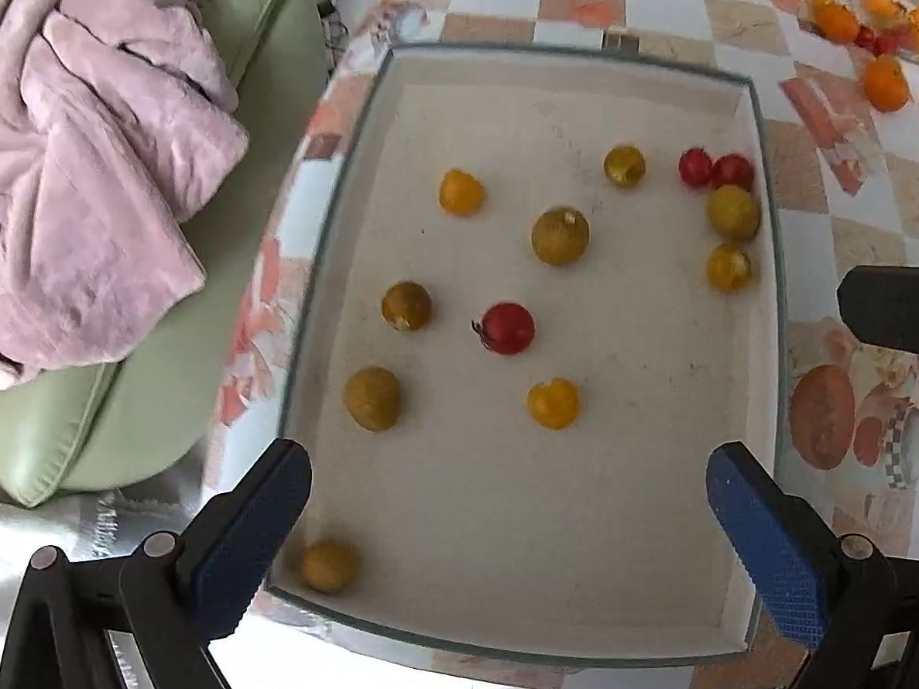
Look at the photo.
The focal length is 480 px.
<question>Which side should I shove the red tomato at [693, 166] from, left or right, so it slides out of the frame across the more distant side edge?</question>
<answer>Right.</answer>
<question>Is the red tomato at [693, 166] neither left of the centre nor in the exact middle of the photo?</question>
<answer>Yes.</answer>
